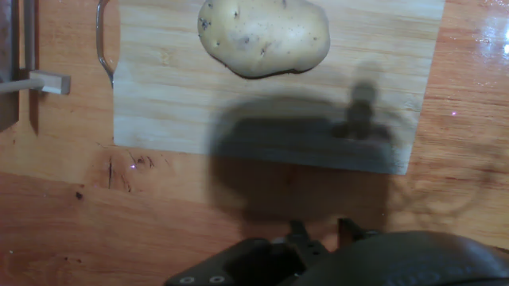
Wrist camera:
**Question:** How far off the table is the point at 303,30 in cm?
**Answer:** Its height is 6.8 cm.

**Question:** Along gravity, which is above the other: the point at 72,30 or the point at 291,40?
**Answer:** The point at 291,40 is higher.

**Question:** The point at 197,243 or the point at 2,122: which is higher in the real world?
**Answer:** The point at 2,122 is higher.

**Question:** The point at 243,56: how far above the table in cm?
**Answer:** Its height is 6.7 cm.

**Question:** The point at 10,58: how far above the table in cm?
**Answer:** Its height is 3.4 cm.

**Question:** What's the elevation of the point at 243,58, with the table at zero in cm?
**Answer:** It's 6.6 cm up.

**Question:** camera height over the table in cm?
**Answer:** The camera is at 39.9 cm.

